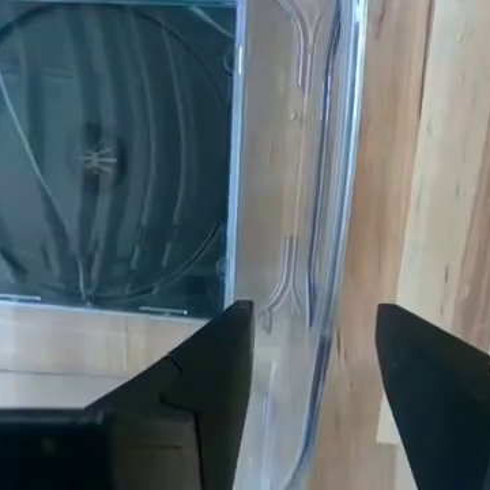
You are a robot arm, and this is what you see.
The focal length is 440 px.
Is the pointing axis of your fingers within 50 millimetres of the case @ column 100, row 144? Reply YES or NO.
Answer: NO
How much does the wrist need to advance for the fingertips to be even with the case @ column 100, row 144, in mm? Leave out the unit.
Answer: 93
